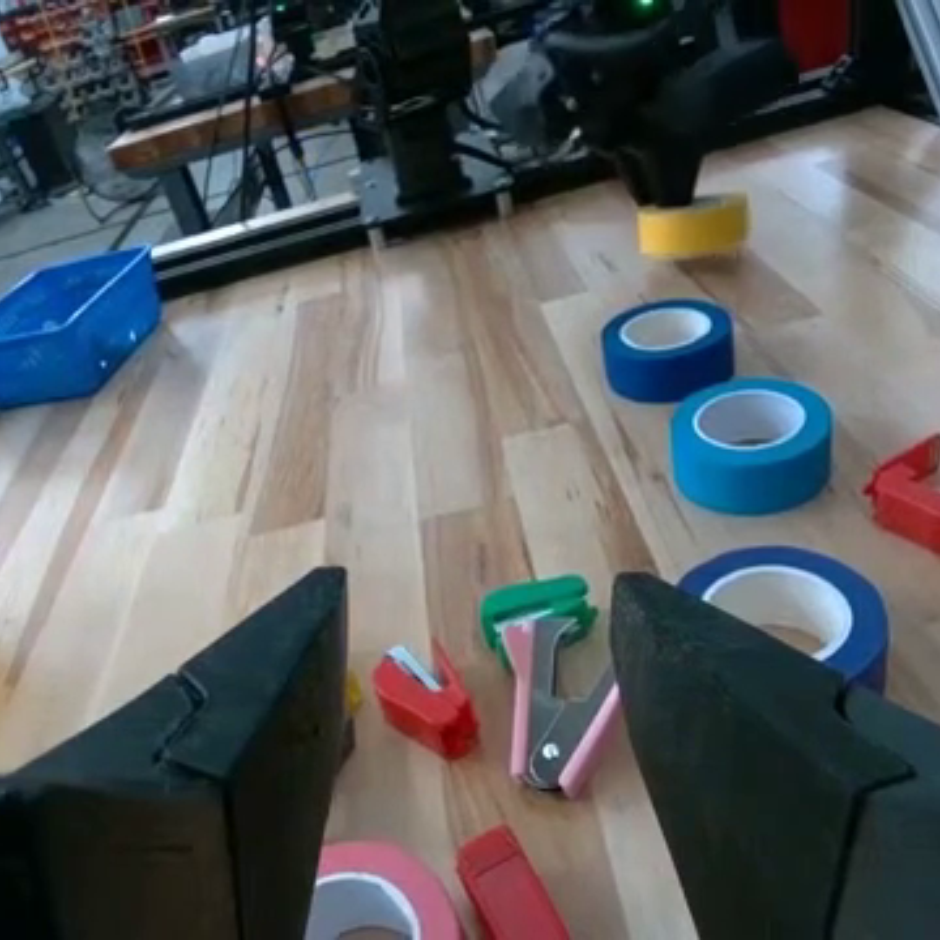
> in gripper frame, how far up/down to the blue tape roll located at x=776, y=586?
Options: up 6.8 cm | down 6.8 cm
down 6.8 cm
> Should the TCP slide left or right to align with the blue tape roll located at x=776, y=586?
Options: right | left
right
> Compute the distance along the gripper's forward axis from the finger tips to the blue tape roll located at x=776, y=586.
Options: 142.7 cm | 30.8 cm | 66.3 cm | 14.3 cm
14.3 cm
